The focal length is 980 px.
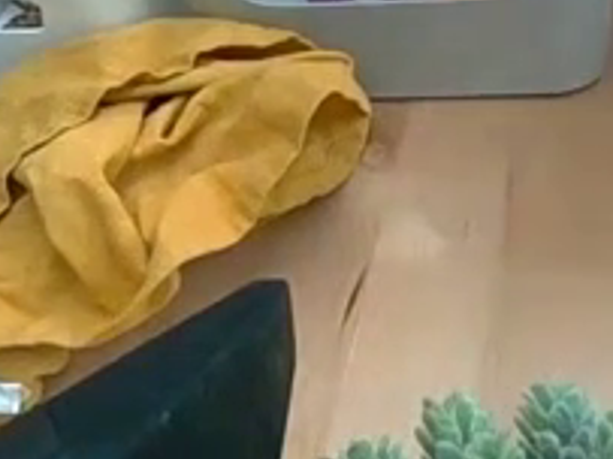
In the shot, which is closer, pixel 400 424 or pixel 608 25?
pixel 400 424

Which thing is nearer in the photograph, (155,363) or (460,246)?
(155,363)

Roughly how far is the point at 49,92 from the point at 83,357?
0.110 metres

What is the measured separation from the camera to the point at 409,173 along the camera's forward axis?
40.6 cm

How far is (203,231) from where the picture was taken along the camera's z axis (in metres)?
0.350

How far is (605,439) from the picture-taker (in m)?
0.176

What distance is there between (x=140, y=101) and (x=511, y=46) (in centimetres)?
15.1

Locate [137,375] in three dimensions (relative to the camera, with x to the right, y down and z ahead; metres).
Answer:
(-0.013, 0.012, 0.084)

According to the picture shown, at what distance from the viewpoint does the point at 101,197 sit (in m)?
0.351

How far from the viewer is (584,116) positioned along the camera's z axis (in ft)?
1.339

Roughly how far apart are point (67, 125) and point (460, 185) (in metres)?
0.152

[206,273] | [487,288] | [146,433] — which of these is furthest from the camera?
[206,273]

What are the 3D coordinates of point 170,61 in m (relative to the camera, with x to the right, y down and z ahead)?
(-0.052, -0.067, 0.402)

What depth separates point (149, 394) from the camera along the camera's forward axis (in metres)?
0.080

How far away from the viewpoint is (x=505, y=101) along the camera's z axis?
0.426 metres

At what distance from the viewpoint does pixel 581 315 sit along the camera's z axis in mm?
337

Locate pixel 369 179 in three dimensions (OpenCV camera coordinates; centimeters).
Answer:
(2.7, -2.1, 40.9)

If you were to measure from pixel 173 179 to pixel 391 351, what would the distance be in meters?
0.101

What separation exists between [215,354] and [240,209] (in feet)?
0.899

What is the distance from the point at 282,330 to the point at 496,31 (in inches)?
12.60

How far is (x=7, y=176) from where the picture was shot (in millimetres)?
386

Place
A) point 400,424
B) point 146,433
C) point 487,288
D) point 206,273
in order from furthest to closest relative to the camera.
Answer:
1. point 206,273
2. point 487,288
3. point 400,424
4. point 146,433

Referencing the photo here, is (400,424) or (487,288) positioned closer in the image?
(400,424)
